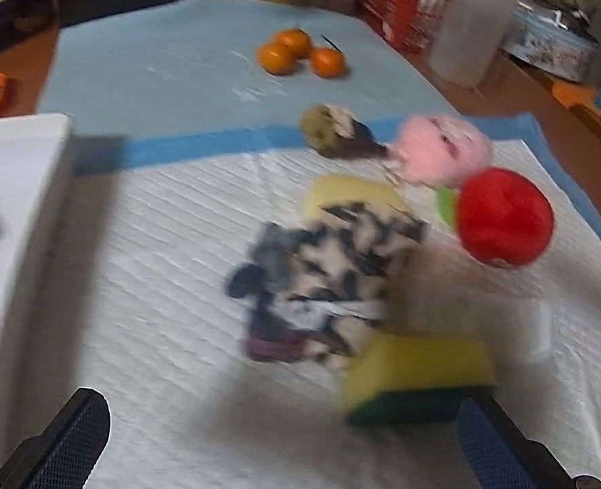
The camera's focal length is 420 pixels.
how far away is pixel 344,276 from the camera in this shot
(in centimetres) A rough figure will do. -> 16 centimetres
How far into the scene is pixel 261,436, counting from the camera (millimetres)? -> 169 millimetres
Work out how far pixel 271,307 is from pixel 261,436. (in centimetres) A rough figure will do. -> 6 centimetres
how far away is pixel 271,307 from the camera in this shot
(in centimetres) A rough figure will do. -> 19 centimetres
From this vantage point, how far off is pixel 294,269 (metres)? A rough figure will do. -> 0.17 metres
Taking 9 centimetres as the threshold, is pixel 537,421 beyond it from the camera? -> Yes
